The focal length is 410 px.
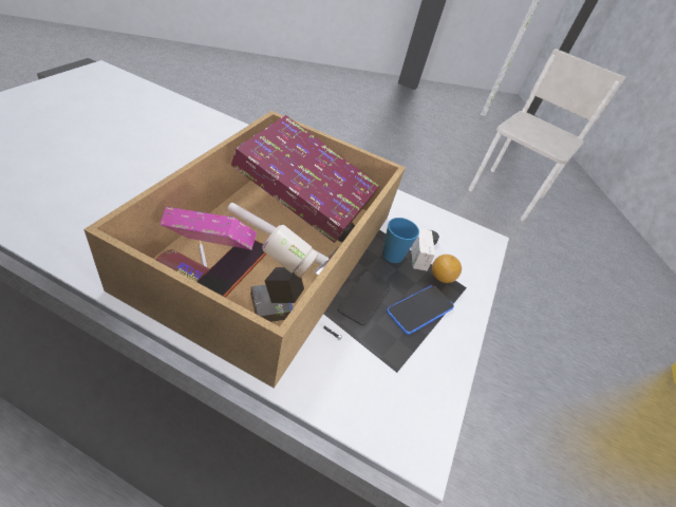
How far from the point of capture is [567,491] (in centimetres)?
148.1

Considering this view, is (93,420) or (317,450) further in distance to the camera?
(317,450)

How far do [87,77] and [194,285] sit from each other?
3.774 ft

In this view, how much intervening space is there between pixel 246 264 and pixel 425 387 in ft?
1.40

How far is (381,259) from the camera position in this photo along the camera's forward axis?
104.5 cm

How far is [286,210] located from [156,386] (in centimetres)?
60.4

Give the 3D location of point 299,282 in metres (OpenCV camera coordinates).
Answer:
(-0.079, 0.059, 0.842)

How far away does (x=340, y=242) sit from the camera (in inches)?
41.70

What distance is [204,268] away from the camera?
827mm

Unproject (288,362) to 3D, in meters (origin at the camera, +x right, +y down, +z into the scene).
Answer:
(-0.092, 0.206, 0.778)

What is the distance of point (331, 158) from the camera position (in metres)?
1.05

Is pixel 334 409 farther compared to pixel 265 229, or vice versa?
pixel 265 229

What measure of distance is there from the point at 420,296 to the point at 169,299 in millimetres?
548

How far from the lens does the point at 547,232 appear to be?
8.498 ft

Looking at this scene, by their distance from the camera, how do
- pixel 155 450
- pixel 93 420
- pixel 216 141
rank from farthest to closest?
pixel 216 141, pixel 93 420, pixel 155 450

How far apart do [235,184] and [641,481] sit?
182.2cm

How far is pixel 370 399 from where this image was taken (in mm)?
776

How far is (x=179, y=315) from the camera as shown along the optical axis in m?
0.75

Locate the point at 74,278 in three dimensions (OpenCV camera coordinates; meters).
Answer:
(-0.535, 0.050, 0.840)

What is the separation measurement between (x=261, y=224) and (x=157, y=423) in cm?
48.9

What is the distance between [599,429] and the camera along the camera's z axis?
66.24 inches

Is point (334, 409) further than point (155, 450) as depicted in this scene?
No

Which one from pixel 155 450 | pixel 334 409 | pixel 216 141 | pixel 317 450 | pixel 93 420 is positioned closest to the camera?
pixel 334 409
